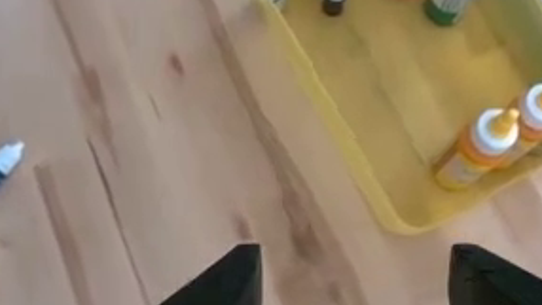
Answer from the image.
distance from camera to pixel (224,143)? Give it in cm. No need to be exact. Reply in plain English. Depth: 48 cm.
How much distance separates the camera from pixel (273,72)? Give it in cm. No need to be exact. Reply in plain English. Maybe 50 cm.
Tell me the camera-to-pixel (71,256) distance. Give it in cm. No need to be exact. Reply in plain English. It's about 45 cm away.
